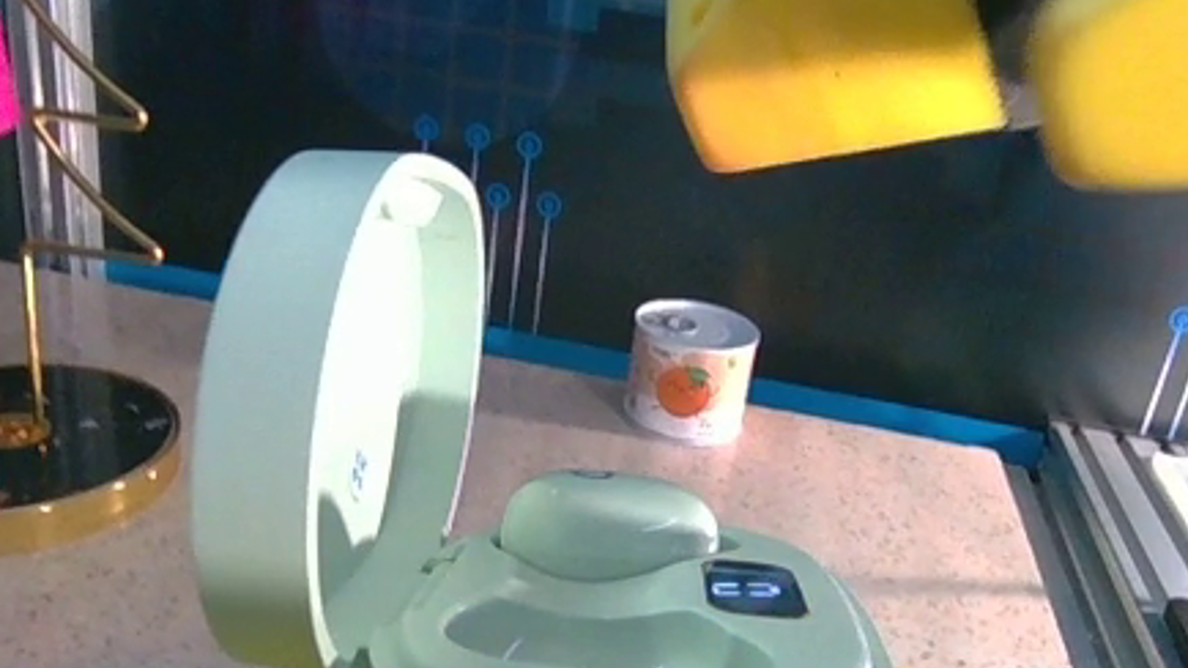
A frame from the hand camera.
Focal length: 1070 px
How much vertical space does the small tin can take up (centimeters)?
It stands 6 centimeters high.
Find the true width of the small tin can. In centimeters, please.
About 7 centimeters across.
